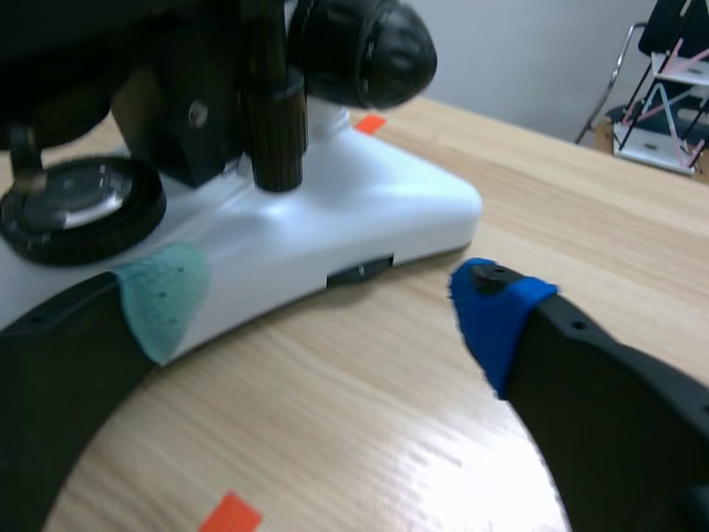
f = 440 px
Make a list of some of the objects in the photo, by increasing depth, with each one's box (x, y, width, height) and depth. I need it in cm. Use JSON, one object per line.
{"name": "white and black microscope", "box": [0, 0, 481, 532], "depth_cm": 20.3}
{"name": "orange tape piece", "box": [354, 115, 32, 20], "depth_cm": 40.5}
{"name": "white metal rack", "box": [613, 0, 96, 175], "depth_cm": 91.2}

